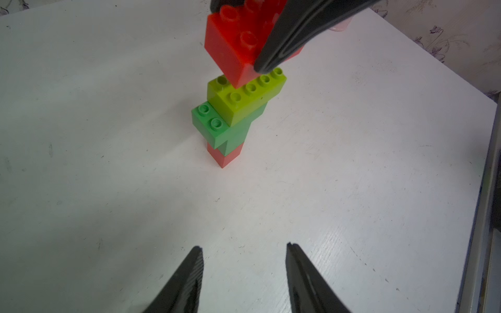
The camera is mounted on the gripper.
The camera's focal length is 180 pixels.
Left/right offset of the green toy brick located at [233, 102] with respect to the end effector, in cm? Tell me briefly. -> Maybe 1.0 centimetres to the left.
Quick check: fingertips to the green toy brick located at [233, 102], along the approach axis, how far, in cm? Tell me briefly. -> That'd be 6.7 centimetres.
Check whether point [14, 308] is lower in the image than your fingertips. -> Yes.
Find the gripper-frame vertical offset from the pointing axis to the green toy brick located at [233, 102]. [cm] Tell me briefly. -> 6.2 centimetres up in the tool frame.
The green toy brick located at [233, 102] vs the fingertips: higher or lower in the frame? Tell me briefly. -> In the frame, the green toy brick located at [233, 102] appears higher than the fingertips.
